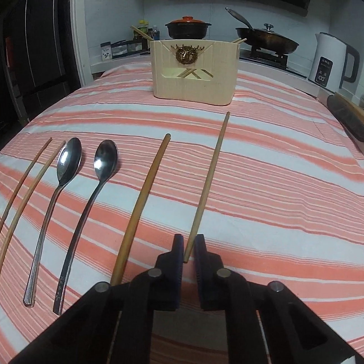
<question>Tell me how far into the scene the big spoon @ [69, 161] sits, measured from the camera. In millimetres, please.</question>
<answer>Around 172 millimetres.</answer>
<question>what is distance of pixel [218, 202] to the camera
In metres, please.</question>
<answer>The depth is 0.148 metres.</answer>
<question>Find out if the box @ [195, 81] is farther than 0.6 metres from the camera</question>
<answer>no</answer>
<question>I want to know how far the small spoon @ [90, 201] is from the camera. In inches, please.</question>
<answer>It's about 5.9 inches away.</answer>
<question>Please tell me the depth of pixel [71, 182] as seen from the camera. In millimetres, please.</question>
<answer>Roughly 170 millimetres.</answer>
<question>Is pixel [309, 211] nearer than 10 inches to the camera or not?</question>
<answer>yes</answer>
